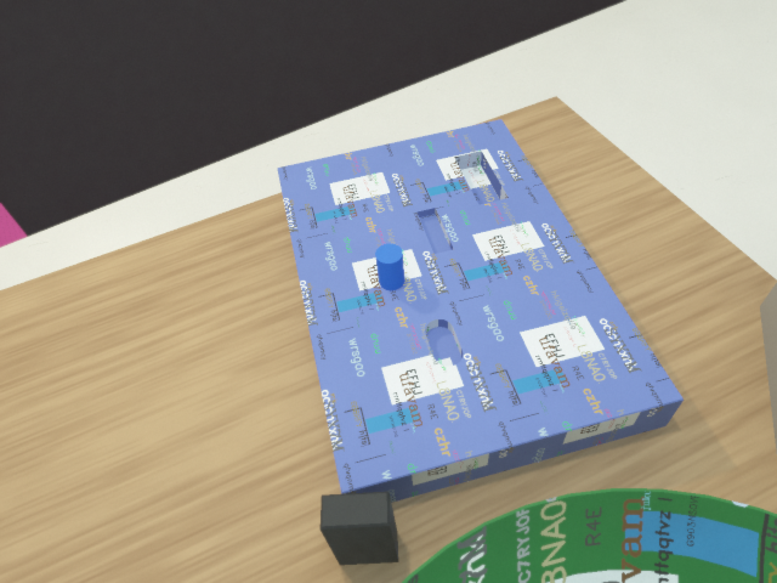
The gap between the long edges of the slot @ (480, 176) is 0.7 in.
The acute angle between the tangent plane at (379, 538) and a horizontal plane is 90 degrees.
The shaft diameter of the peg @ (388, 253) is 0.5 in.
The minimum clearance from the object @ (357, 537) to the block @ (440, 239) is 0.3 in.
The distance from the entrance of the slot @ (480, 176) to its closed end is 0.4 in.
